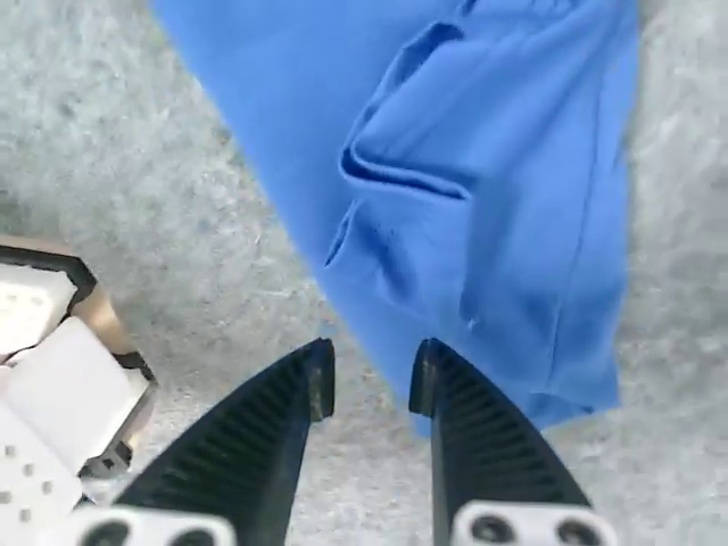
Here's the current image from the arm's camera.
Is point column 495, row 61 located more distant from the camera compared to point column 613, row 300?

No.

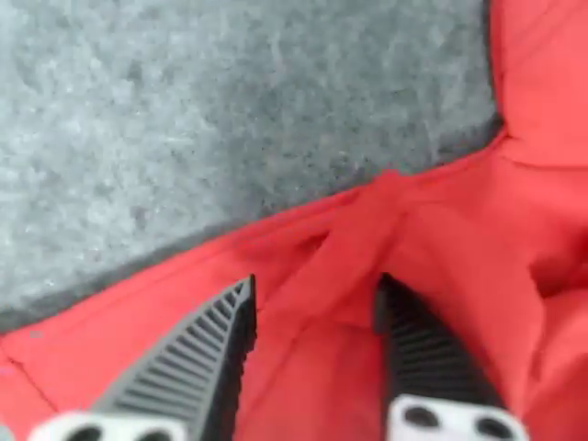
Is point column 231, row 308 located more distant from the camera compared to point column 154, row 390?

Yes.

